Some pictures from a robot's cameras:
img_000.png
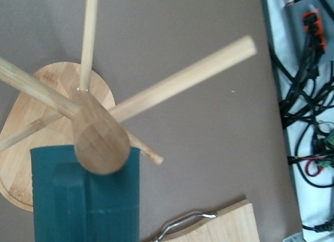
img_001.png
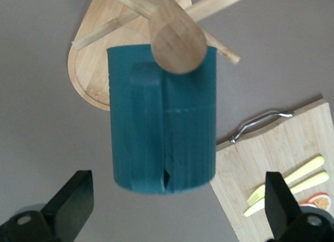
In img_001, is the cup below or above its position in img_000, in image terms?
above
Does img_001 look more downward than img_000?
yes
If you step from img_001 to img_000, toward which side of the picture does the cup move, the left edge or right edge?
left edge
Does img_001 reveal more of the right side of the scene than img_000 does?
no
